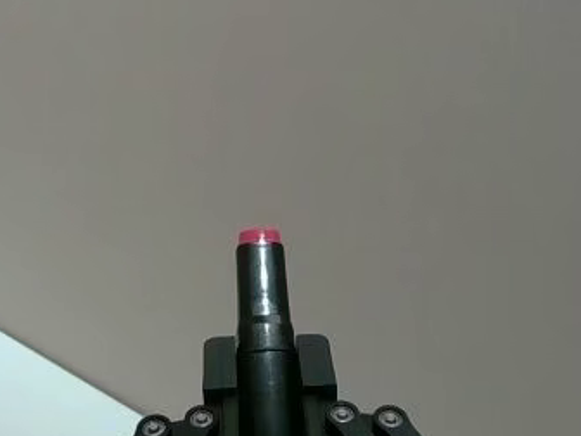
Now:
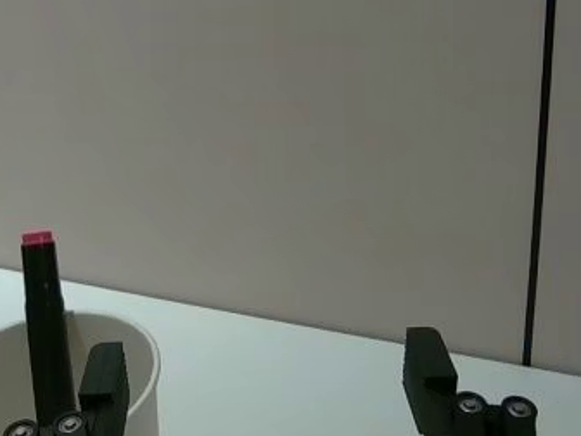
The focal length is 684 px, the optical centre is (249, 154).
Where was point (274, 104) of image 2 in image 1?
[536, 308]
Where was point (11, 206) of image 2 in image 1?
[87, 290]
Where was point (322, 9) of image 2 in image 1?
out of view
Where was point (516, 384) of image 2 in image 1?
out of view
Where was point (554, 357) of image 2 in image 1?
out of view
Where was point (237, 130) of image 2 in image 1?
[462, 320]
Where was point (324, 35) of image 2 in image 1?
out of view
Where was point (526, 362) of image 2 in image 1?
out of view
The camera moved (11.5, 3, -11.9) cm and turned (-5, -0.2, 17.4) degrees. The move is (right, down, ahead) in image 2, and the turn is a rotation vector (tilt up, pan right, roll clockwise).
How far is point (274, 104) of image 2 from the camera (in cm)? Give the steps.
Same point in image 1: (536, 308)
Lens distortion: small
With the camera's turn undone = (536, 308) rotated by (5, 0.2, -17.4) degrees = (560, 156)
Shift in x = 560 - 274 = 286 px
Pixels from centre = 560 - 249 = 311 px
Depth = (focal length * move right - pixels from centre * move ahead) / shift = (684 * 11.5 - 311 * (-11.9)) / 286 = (7866 - (-3700.9)) / 286 = 11566.9 / 286 = 40.4 cm
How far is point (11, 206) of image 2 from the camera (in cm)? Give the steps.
Same point in image 1: (87, 290)
Lens distortion: small
With the camera's turn undone = (87, 290) rotated by (5, 0.2, -17.4) degrees = (130, 271)
Shift in x = 130 - 11 = 119 px
Pixels from centre = 130 - 249 = -119 px
Depth = (focal length * move right - pixels from centre * move ahead) / shift = (684 * 11.5 - (-119) * (-11.9)) / 119 = (7866 - 1416.1) / 119 = 6449.9 / 119 = 54.2 cm
